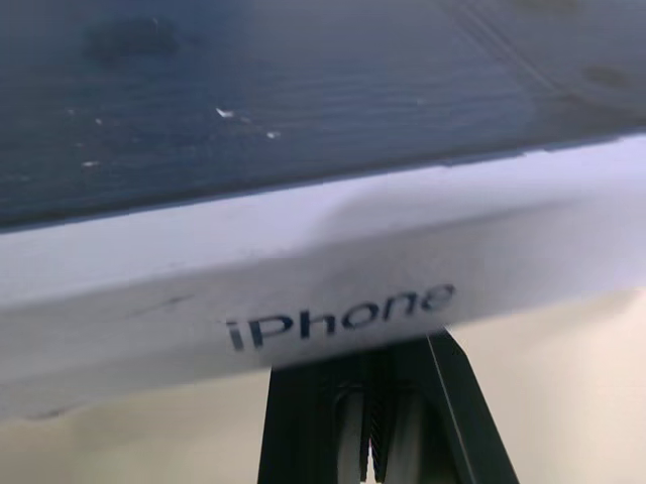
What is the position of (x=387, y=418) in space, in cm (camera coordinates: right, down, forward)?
(1.1, 2.9, 6.4)

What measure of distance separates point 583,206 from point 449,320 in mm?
28

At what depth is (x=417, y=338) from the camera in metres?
0.068

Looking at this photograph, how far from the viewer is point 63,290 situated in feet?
0.171

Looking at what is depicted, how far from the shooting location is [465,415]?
59mm

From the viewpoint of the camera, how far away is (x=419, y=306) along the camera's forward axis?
0.214ft

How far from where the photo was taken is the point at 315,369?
6.4cm

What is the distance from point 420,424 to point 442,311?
18 millimetres

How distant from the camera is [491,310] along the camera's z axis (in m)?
0.070

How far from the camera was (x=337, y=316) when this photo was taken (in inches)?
2.48

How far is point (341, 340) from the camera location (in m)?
0.066

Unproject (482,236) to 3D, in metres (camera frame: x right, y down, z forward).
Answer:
(0.025, -0.001, 0.060)

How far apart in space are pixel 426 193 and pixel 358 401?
3.4 cm

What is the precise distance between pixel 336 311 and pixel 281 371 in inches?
0.54

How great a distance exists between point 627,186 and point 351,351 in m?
0.051

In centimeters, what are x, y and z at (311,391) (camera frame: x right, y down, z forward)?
(-0.1, 2.3, 6.1)

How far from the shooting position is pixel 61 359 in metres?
0.061
